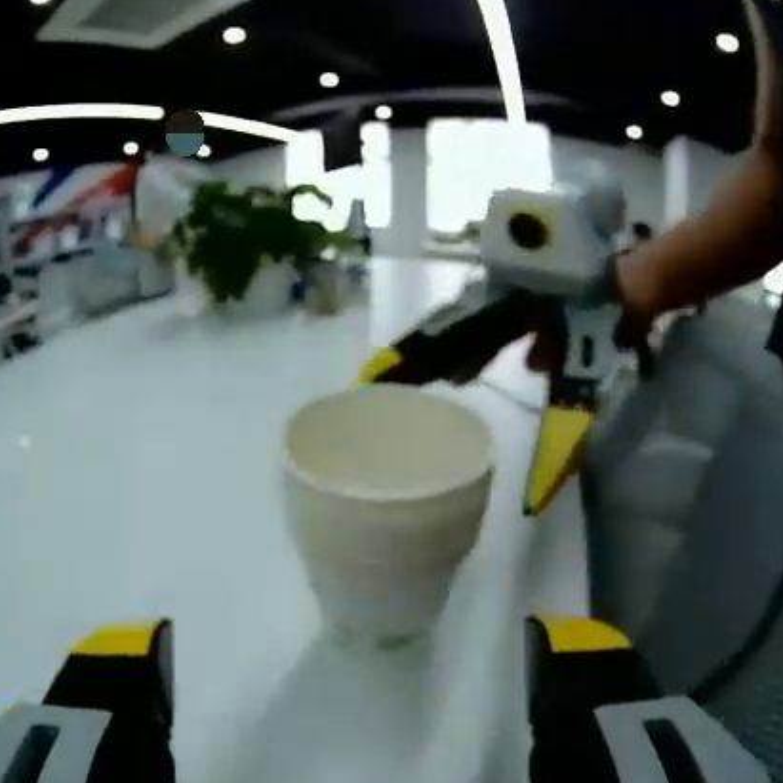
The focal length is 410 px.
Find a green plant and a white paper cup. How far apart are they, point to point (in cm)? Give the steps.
Green plant: pixel (235, 229), depth ≈ 62.1 cm
White paper cup: pixel (387, 461), depth ≈ 15.2 cm
Difference across the image ≈ 43.7 cm
Depth difference = 62.1 - 15.2 = 46.9 cm
Distance = √(difference across the image² + depth difference²) = √(43.7² + 46.9²) = 64.1 cm
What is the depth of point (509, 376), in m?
0.47
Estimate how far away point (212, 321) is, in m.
0.81
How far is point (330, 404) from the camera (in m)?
0.15
